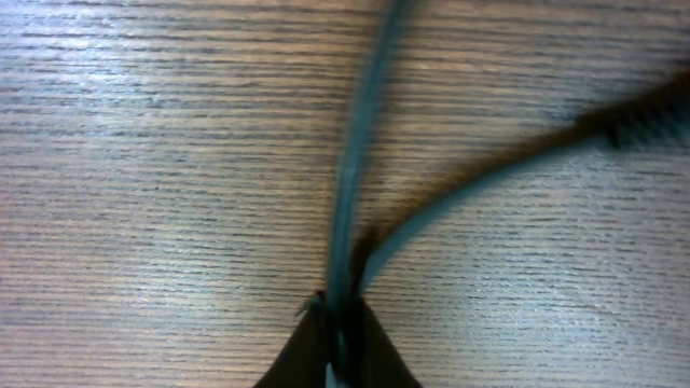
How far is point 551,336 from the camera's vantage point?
0.319ft

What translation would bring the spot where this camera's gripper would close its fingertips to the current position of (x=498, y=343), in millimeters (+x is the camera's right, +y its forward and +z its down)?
(45, 3, 8)

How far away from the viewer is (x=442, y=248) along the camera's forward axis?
87mm

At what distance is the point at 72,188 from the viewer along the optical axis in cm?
8.2

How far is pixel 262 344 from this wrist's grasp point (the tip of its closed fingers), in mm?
24

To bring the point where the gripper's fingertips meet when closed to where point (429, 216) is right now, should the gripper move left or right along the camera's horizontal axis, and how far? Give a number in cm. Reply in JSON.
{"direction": "right", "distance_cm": 2.1}

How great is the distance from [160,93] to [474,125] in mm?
67

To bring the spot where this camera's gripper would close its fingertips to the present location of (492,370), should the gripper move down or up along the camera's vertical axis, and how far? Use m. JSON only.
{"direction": "down", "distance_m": 0.017}

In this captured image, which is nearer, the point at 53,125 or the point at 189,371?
the point at 53,125

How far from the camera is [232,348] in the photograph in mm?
100

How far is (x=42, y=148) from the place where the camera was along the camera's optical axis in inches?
3.08

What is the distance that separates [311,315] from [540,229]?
59 mm

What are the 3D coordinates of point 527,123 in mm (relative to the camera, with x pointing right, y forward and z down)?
(40, 75, -15)

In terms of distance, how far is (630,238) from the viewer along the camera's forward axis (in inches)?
3.35

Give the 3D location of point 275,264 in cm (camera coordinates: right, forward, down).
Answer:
(-1.7, 8.9, 1.8)

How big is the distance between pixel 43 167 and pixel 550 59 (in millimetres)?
114

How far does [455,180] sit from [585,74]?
33 mm

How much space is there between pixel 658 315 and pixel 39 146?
161 mm

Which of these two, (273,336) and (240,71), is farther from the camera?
(273,336)

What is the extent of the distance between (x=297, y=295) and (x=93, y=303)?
5.6cm

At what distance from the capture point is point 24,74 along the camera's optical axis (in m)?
0.072

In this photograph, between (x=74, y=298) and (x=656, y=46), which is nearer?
(x=656, y=46)

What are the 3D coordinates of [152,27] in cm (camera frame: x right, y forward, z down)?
(-3.7, 6.9, -3.3)

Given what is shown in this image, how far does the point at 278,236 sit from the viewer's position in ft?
0.282

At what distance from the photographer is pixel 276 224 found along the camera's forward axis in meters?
0.085
